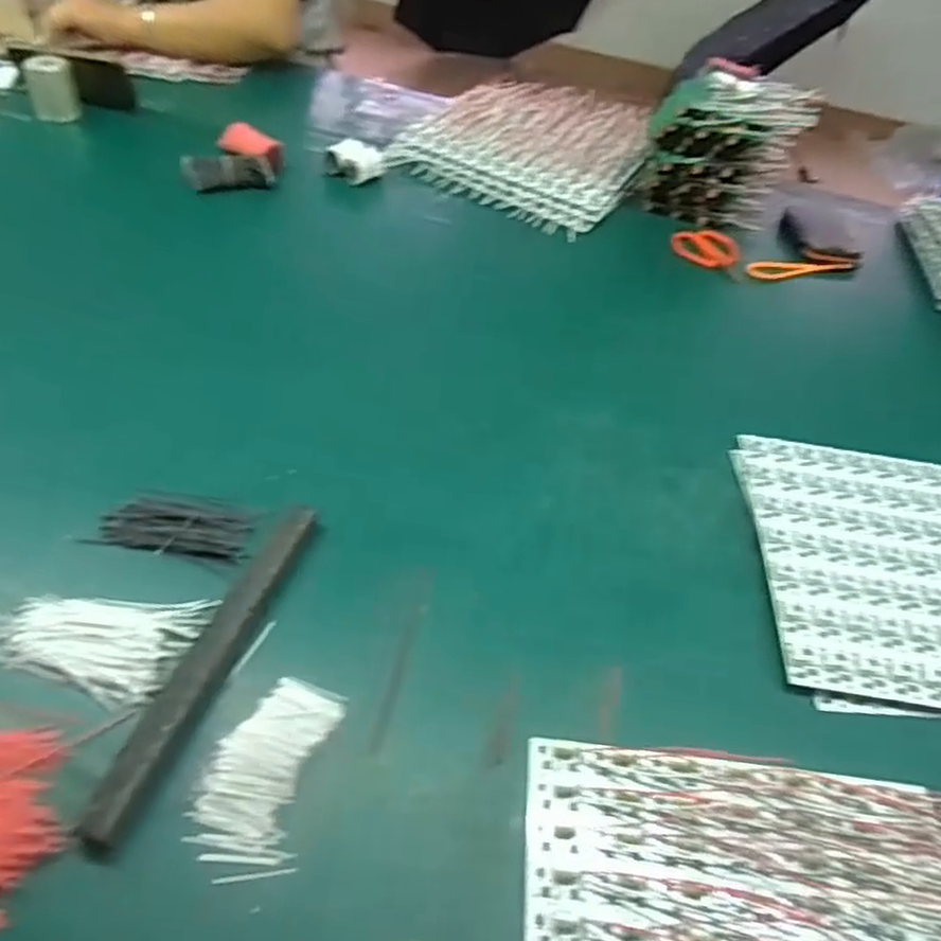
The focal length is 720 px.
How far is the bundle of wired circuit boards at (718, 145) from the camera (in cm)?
90.8
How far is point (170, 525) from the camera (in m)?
0.51
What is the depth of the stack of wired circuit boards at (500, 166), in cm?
105.2
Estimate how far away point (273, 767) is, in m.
0.40
